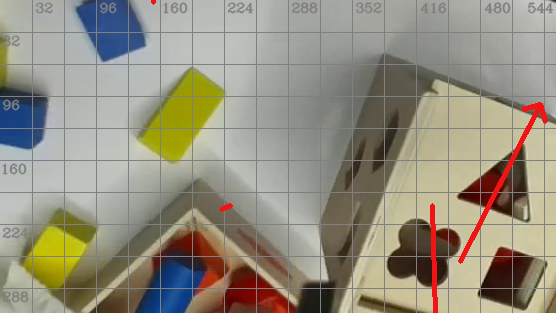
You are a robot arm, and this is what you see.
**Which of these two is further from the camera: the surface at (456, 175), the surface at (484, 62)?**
the surface at (484, 62)

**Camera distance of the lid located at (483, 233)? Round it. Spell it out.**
forty centimetres

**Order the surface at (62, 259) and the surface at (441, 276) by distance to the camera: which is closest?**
the surface at (441, 276)

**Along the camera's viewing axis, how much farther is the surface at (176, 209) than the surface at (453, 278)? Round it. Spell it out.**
nine centimetres

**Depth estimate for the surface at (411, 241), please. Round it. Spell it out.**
forty-one centimetres

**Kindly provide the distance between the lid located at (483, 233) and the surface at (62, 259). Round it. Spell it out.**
twenty-eight centimetres

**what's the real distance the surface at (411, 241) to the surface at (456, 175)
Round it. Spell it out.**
five centimetres

